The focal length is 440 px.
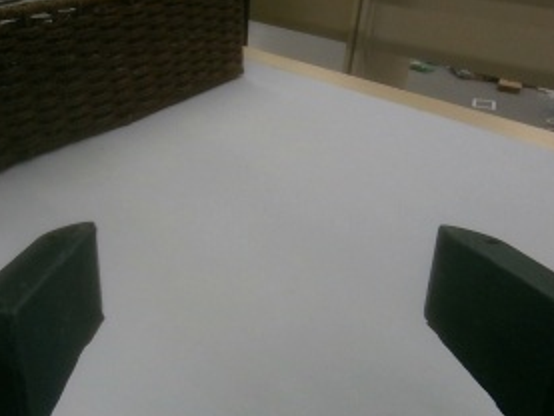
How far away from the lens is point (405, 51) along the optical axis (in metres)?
1.72

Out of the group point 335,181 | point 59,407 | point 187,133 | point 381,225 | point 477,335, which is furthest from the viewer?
point 187,133

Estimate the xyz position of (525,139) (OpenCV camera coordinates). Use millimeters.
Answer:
(256, -72, 488)

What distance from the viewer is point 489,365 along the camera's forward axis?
85 mm

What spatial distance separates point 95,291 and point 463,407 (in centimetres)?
19.0

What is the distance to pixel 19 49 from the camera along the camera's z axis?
1.038ft

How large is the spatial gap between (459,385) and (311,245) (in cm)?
11.7

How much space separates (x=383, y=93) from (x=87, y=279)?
53.9 cm

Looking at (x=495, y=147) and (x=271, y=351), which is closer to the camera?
(x=271, y=351)

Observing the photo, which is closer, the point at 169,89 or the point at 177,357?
the point at 177,357

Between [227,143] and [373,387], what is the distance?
256 millimetres

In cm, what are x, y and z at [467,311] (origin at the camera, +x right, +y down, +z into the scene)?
(3.7, 2.0, 8.9)

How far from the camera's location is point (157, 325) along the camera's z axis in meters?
0.23

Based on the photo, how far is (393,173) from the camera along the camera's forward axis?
378 mm

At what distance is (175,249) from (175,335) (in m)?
0.07

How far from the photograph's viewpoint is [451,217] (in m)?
0.33

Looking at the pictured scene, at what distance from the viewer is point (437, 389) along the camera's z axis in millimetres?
217

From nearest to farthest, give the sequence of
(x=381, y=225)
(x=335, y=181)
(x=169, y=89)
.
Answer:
1. (x=381, y=225)
2. (x=335, y=181)
3. (x=169, y=89)

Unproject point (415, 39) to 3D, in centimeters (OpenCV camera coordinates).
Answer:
(49.8, -61.9, 167.4)

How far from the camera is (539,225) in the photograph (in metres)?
0.33

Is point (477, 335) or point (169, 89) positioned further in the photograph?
point (169, 89)

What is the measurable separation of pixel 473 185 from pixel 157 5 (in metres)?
0.32

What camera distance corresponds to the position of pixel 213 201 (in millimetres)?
328
